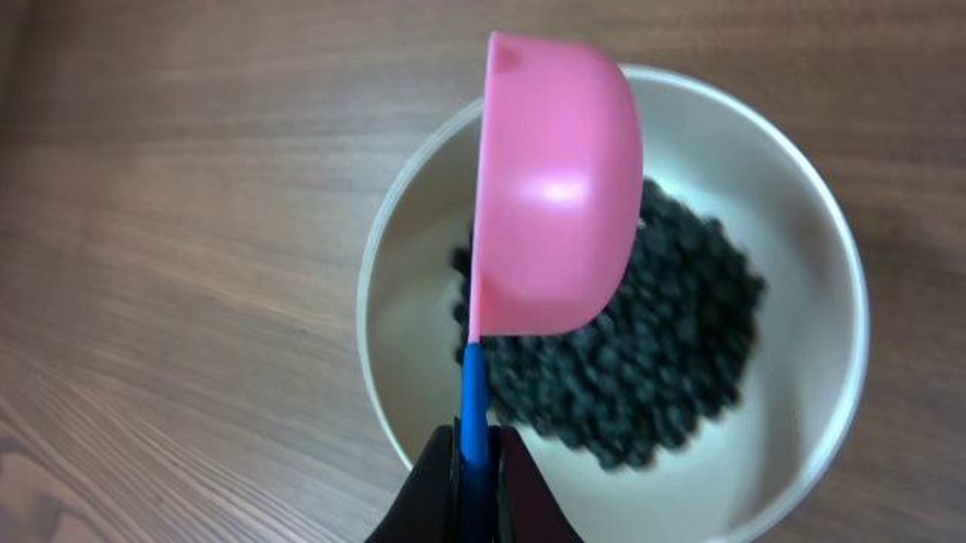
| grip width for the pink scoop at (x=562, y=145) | 3 centimeters. |
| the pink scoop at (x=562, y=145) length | 6 centimeters. |
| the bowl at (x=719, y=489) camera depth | 16 centimeters. |
